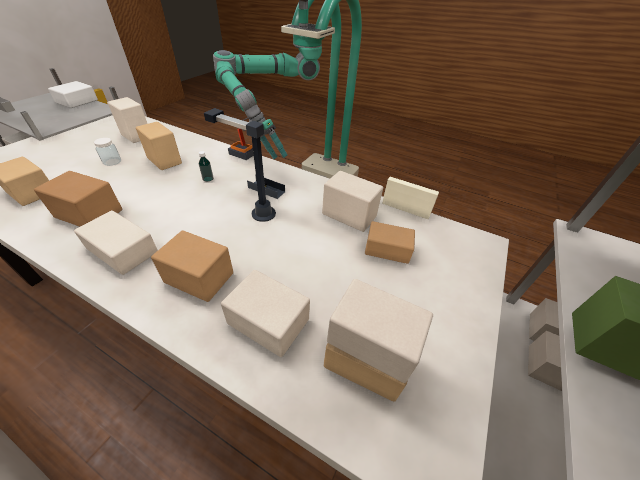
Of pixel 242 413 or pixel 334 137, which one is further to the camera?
pixel 334 137

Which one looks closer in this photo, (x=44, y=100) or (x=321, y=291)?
(x=321, y=291)

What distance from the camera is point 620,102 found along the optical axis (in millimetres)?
3225

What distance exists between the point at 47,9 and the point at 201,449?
139.80 inches

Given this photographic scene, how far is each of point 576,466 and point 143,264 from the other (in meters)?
1.490

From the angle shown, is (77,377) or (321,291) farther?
(77,377)

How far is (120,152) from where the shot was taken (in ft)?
5.557

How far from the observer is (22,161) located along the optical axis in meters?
1.345

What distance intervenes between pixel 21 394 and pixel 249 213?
4.960 ft

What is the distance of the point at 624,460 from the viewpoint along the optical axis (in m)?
0.828

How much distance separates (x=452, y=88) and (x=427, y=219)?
3.348m

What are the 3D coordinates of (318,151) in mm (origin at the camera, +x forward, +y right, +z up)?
(3516, -18, 1041)

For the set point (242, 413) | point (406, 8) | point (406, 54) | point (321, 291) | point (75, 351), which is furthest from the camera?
point (406, 54)

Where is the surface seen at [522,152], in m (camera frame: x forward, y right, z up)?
(3.768, 2.554, 1.103)

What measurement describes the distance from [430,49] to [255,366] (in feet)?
14.079

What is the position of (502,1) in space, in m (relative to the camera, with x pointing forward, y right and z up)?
(3.195, 1.951, 2.550)

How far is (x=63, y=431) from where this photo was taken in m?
1.419

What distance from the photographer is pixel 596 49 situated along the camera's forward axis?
121.13 inches

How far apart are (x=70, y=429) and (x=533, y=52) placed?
197.53 inches

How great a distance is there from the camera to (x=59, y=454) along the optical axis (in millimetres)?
1355

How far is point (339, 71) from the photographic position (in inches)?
175.26

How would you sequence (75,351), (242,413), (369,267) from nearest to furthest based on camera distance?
1. (369,267)
2. (242,413)
3. (75,351)

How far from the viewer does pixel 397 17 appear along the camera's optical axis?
3.719m
